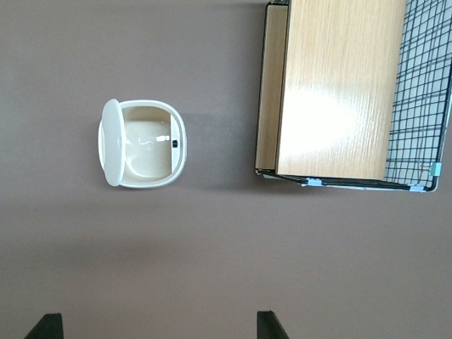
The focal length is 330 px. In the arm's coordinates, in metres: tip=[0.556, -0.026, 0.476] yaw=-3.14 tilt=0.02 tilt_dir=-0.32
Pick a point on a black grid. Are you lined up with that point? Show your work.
Black grid: pixel (422, 86)
Spot straight below the gripper: (185, 194)
Gap right in the picture: about 0.303 m
Gap up in the picture: about 0.154 m
Picture right, in the arm's axes = (cos(yaw), sin(yaw)) = (cos(-3.14), sin(-3.14)) = (-1.000, -0.002)
Picture up, in the arm's axes = (-sin(yaw), cos(yaw)) = (0.002, -1.000)
Move = gap right * picture right + gap up * picture up = 0.303 * (-1.000, -0.002) + 0.154 * (0.002, -1.000) = (-0.303, -0.155) m
Goal = tip + move = (0.556, -0.026) + (-0.303, -0.155) = (0.253, -0.181) m
Distance to move = sqrt((-0.303)^2 + (-0.155)^2) = 0.340 m
Lined up (within 0.02 m)? 0.340 >= 0.02, so no
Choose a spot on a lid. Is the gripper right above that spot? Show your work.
Lid: pixel (113, 115)
Spot straight below the gripper: (185, 194)
Gap right in the picture: about -0.099 m
Gap up in the picture: about 0.134 m
Picture right, in the arm's axes = (cos(yaw), sin(yaw)) = (cos(-3.14), sin(-3.14)) = (-1.000, -0.002)
Picture up, in the arm's axes = (-sin(yaw), cos(yaw)) = (0.002, -1.000)
Move = gap right * picture right + gap up * picture up = -0.099 * (-1.000, -0.002) + 0.134 * (0.002, -1.000) = (0.099, -0.134) m
Goal = tip + move = (0.556, -0.026) + (0.099, -0.134) = (0.655, -0.160) m
Distance to move = sqrt(0.099^2 + (-0.134)^2) = 0.167 m
Lined up (within 0.02 m)? 0.167 >= 0.02, so no
